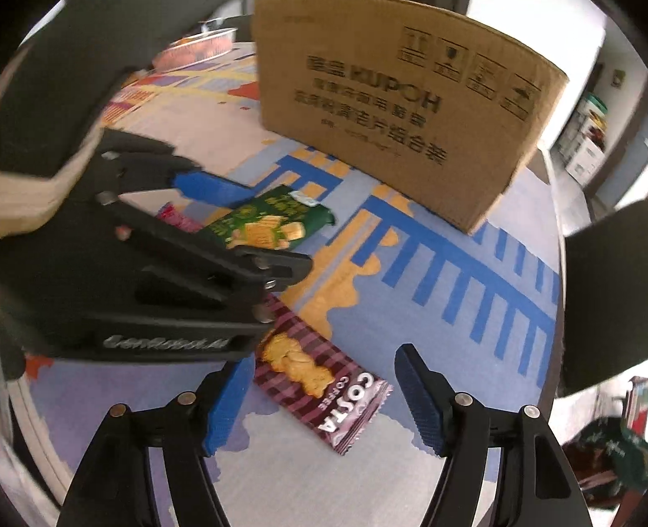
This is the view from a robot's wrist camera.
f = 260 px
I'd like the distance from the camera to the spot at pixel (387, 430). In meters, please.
0.112

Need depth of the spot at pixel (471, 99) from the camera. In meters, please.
0.105

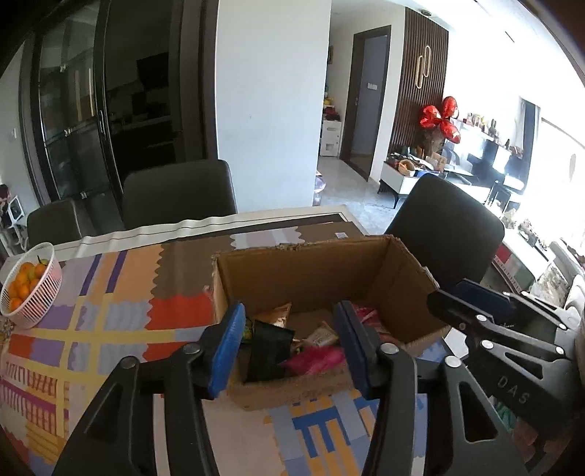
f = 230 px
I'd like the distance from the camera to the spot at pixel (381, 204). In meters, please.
2.267

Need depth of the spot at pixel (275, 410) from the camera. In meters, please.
0.237

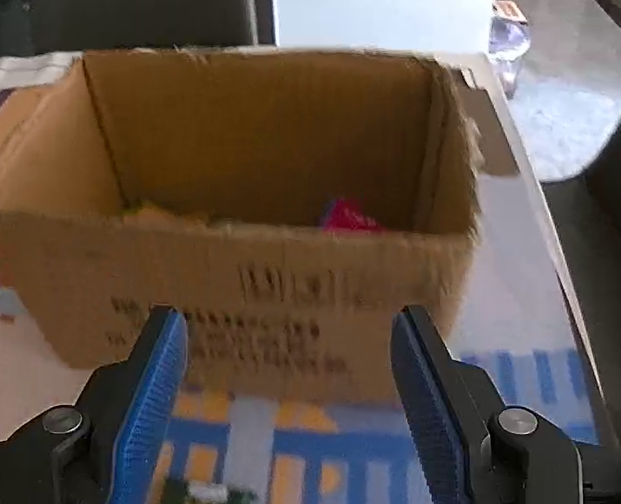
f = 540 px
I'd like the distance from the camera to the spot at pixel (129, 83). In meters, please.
0.320

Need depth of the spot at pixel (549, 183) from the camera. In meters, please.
0.792

